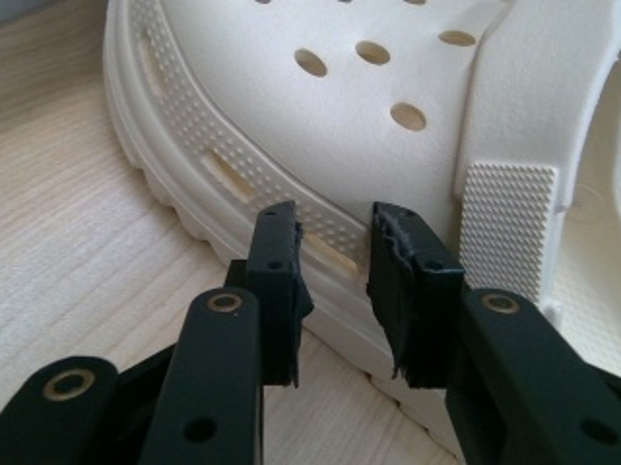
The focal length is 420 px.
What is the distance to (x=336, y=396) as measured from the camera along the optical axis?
14.7 centimetres

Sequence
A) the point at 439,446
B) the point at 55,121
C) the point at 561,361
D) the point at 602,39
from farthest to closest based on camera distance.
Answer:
the point at 439,446
the point at 55,121
the point at 602,39
the point at 561,361

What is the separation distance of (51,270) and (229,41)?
8.5 cm

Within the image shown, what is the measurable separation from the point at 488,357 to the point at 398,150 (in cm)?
5.3

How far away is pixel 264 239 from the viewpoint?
8.3 centimetres

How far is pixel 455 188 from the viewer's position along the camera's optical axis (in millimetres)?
90

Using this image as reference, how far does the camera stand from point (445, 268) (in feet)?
0.24

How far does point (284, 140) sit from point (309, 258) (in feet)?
0.10

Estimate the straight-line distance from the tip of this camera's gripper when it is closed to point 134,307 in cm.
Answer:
6.7

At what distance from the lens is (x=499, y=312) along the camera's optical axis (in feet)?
0.23

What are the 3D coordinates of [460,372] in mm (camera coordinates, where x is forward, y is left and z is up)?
(74, -26, -25)

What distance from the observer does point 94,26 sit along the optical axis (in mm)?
152

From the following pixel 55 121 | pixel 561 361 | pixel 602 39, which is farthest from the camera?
pixel 55 121

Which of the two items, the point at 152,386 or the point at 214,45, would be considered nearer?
the point at 152,386

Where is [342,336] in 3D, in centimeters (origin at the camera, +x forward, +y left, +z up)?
(13.1, -1.0, -3.2)

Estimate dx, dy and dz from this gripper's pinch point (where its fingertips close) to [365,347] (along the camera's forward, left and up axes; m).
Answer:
(0.015, -0.011, -0.033)

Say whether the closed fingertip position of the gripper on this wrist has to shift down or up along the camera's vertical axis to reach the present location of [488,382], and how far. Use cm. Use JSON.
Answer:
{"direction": "down", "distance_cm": 2.0}

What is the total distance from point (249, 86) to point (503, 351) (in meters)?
0.08

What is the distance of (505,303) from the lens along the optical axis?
7.3cm

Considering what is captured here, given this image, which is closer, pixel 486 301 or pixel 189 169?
pixel 486 301

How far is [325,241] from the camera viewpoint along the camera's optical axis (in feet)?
0.33

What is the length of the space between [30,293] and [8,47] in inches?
3.35

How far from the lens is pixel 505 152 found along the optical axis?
8.6 cm

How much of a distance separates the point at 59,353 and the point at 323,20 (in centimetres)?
11.9

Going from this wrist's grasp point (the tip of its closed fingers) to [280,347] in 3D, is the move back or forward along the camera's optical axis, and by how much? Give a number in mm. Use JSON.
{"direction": "back", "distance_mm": 35}

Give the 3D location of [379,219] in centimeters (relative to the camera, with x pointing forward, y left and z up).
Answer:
(8.8, -1.4, 0.3)

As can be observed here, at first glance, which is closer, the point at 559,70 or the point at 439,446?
the point at 559,70
